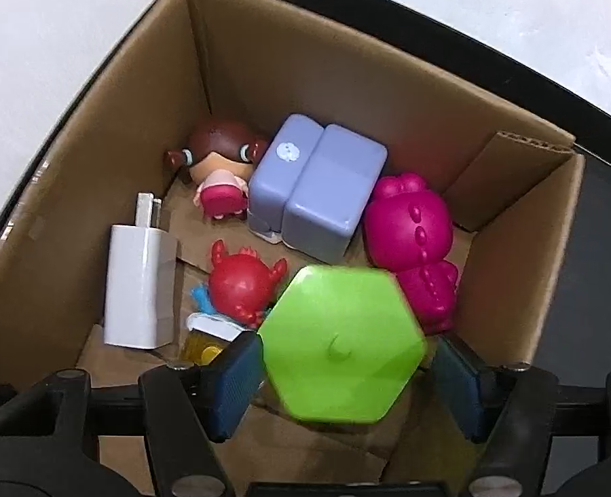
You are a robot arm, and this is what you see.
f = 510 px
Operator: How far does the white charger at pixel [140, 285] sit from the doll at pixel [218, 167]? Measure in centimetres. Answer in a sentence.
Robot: The segment joining the doll at pixel [218, 167] and the white charger at pixel [140, 285] has a length of 6.2 centimeters.
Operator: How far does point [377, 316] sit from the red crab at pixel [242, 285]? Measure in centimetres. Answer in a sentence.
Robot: The segment joining the red crab at pixel [242, 285] and point [377, 316] has a length of 6.0 centimeters.
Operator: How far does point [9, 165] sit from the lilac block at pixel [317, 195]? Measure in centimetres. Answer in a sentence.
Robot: The segment joining the lilac block at pixel [317, 195] and point [9, 165] has a length of 18.0 centimeters.
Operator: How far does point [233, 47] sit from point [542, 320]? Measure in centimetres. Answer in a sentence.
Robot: The segment joining point [542, 320] and point [233, 47] has a length of 15.4 centimeters.
